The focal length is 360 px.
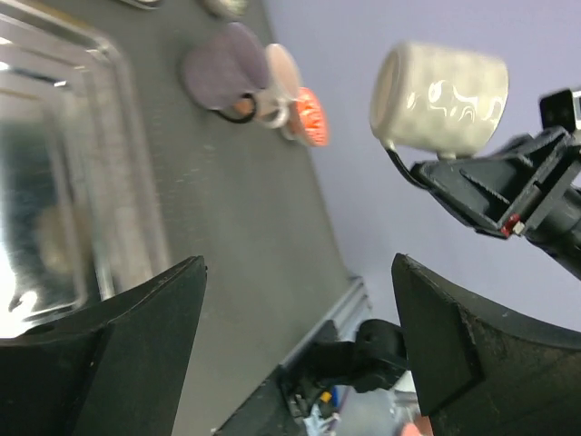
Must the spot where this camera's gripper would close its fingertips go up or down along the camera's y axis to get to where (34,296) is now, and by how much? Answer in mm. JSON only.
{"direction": "down", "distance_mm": 38}

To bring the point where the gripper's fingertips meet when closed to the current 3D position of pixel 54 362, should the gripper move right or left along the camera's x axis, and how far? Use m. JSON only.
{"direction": "left", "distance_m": 0.042}

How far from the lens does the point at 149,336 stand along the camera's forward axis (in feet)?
0.312

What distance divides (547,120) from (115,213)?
417 millimetres

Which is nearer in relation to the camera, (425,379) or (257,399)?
(425,379)

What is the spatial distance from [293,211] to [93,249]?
0.376 meters

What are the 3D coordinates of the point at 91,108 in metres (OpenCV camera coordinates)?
(-0.194, -0.105, 0.334)

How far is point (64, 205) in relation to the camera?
0.291m

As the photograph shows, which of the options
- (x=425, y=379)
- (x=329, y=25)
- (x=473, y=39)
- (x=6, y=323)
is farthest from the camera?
(x=329, y=25)

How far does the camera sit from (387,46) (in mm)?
716

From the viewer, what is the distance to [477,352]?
7.6 cm

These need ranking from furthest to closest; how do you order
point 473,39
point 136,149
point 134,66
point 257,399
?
point 473,39 → point 257,399 → point 134,66 → point 136,149

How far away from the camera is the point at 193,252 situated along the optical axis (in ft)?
1.325

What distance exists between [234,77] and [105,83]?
14.9 cm

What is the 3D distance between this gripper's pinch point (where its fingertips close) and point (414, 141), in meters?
0.192

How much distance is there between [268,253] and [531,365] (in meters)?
0.482

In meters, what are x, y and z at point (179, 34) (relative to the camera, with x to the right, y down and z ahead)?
(-0.157, -0.249, 0.477)

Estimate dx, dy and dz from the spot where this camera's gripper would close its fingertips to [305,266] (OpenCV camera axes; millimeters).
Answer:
(17, 65, 475)

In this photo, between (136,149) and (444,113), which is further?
(136,149)

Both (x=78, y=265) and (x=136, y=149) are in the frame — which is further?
(x=136, y=149)

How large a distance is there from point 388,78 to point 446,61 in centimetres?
4.4

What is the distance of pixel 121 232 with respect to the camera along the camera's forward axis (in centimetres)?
33.1

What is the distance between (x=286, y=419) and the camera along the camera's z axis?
1.545 feet

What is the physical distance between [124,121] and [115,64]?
61 millimetres

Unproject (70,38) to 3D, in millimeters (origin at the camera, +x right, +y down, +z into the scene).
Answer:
(-212, -169, 330)

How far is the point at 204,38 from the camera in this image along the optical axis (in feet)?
1.729

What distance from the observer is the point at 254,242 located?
512 millimetres
